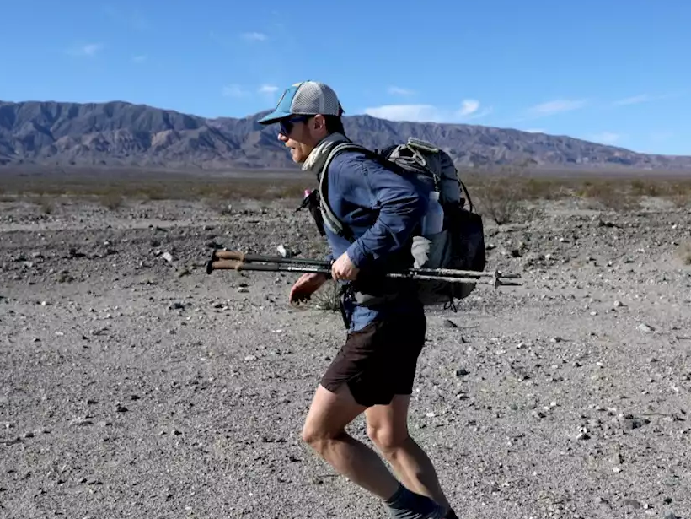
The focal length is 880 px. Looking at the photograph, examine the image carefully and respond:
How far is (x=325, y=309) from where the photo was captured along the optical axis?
878 cm

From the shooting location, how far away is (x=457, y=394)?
5.72m

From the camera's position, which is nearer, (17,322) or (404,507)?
(404,507)

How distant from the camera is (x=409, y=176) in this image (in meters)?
2.91

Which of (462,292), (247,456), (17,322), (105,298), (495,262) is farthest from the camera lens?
(495,262)

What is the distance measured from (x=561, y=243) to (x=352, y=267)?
11.5 meters

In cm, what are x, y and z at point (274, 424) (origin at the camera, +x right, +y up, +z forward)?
(-41, -96, 513)

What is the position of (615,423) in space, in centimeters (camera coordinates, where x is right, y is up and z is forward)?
(157, -95, 510)

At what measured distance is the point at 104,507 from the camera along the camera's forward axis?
156 inches

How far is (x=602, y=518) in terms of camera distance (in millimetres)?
3823

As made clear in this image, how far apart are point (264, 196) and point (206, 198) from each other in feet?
11.6

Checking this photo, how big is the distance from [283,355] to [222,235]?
824 centimetres

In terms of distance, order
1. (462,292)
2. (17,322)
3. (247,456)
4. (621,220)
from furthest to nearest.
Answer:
(621,220)
(17,322)
(247,456)
(462,292)

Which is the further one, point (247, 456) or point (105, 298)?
point (105, 298)

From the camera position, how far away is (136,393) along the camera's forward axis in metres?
5.82

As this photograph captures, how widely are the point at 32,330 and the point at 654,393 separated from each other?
18.0 feet

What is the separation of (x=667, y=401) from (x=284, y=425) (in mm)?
2417

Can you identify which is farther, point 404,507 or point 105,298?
point 105,298

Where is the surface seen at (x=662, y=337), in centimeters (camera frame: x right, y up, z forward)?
(275, -68, 761)

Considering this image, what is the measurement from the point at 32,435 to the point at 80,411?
19.2 inches

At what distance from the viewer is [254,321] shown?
8495 mm

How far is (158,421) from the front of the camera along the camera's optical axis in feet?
17.1

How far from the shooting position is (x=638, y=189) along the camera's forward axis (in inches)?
1542
